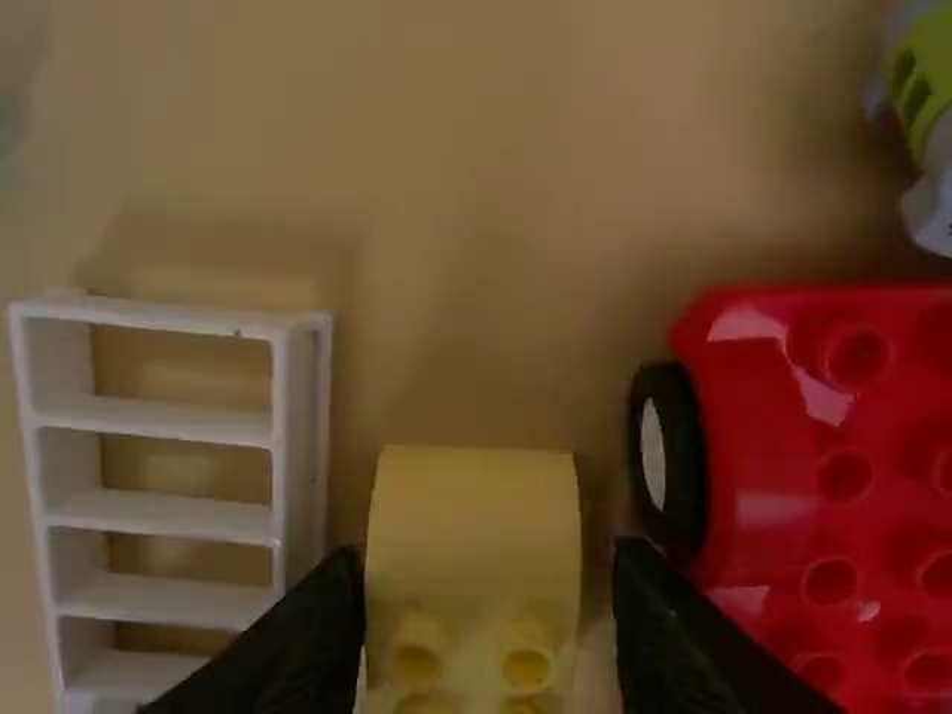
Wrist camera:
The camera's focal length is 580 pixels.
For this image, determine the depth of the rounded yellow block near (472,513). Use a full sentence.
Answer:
The depth of the rounded yellow block near (472,513) is 8.2 cm.
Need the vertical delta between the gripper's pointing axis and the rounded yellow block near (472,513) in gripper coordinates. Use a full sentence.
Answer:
In the eye-in-hand camera, the up/down gap between the gripper's aim and the rounded yellow block near (472,513) is 1.7 cm up.
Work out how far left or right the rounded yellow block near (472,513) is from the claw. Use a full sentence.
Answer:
Laterally, the rounded yellow block near (472,513) lies away from the gripper tips by 0.3 cm left.
